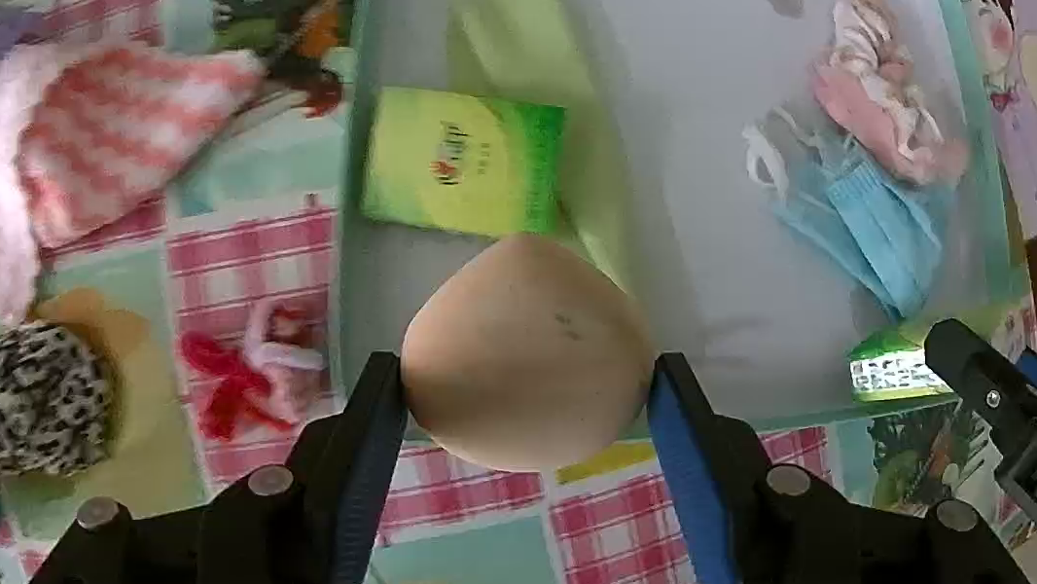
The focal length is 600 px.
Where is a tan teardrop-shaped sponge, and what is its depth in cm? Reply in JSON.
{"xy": [526, 365], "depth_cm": 10.1}
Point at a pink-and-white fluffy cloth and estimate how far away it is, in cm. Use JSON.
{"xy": [73, 132], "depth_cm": 18.0}
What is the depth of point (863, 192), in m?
0.213
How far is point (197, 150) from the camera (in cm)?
20.8
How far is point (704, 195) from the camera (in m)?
0.229
